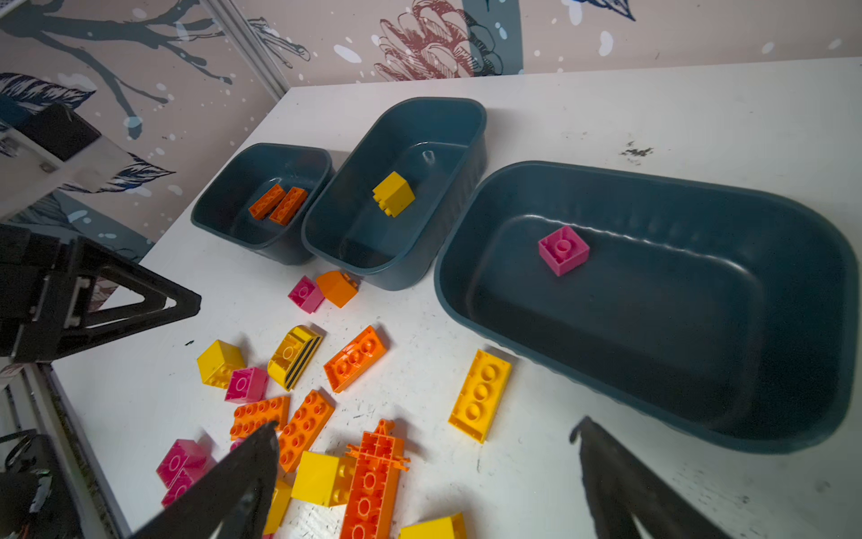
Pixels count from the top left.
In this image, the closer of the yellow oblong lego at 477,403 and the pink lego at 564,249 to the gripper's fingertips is the yellow oblong lego.
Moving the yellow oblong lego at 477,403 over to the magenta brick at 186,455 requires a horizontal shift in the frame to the left.
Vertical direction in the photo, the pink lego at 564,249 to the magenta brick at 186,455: down.
